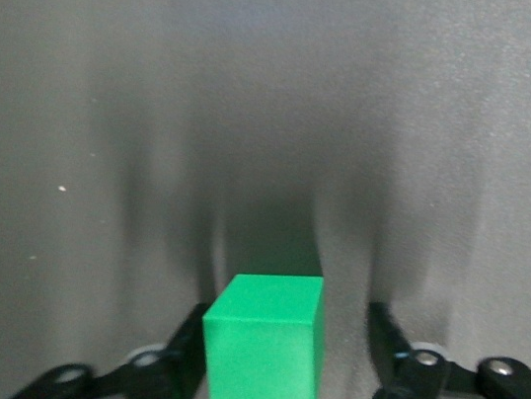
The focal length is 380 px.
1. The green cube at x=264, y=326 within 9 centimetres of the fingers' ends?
yes
